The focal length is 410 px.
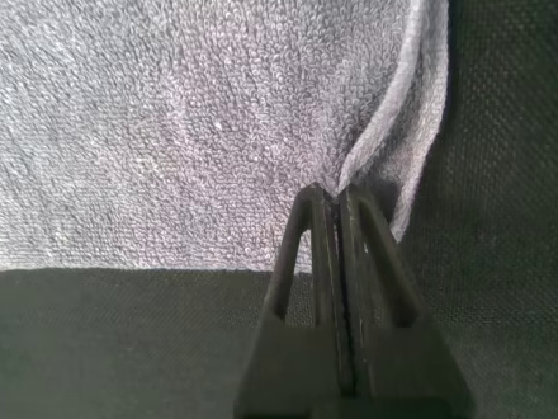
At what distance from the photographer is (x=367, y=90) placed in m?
0.115

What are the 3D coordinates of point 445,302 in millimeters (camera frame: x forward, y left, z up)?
(147, -61, -34)

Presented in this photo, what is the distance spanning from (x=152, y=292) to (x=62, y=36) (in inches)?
4.06

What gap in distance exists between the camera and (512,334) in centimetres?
14.6

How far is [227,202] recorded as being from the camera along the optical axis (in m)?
0.140

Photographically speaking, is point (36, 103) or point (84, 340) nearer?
point (36, 103)

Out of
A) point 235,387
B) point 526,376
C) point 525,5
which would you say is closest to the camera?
point 525,5

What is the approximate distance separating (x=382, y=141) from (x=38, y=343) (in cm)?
20.1

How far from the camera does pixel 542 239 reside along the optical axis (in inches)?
5.00

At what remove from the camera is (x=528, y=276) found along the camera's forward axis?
13.4cm

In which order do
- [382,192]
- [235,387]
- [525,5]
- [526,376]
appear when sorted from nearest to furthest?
[525,5], [382,192], [526,376], [235,387]

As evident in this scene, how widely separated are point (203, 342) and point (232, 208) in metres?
0.078

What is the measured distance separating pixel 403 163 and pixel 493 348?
0.273 ft

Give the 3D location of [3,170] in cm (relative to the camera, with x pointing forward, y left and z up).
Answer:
(15.5, 10.1, 1.4)

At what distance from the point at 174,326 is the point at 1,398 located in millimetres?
148

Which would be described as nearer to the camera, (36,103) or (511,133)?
(511,133)

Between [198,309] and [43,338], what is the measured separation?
9.5 centimetres

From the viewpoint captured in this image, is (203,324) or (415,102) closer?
(415,102)

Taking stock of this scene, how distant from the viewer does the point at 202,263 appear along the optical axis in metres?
0.155

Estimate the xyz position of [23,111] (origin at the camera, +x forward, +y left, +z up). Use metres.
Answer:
(0.141, 0.085, 0.033)

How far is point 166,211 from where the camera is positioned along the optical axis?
147 millimetres

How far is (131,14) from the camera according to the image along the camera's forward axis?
0.117 m

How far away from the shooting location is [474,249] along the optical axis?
0.441 ft
